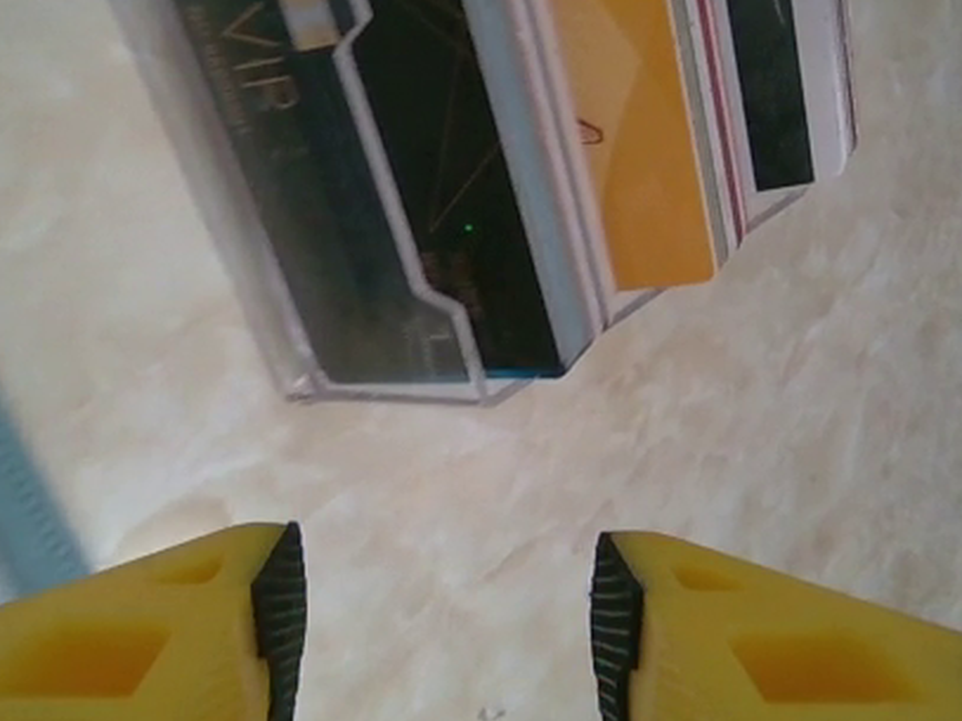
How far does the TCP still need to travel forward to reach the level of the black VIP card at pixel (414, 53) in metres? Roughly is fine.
approx. 0.08m
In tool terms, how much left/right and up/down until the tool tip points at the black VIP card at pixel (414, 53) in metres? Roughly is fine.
left 0.01m / up 0.03m
